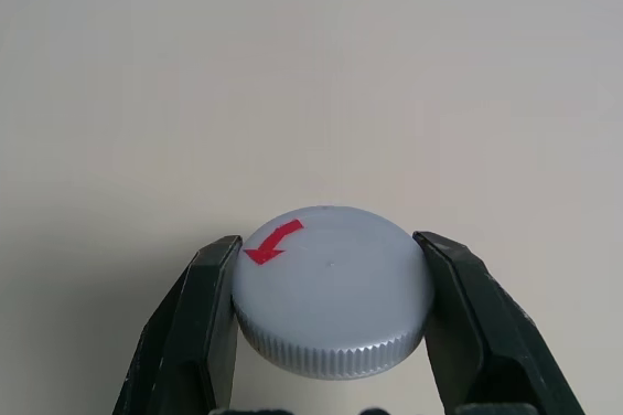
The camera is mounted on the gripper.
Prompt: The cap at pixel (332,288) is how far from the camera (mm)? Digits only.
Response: 102

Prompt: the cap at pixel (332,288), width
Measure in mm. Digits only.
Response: 47

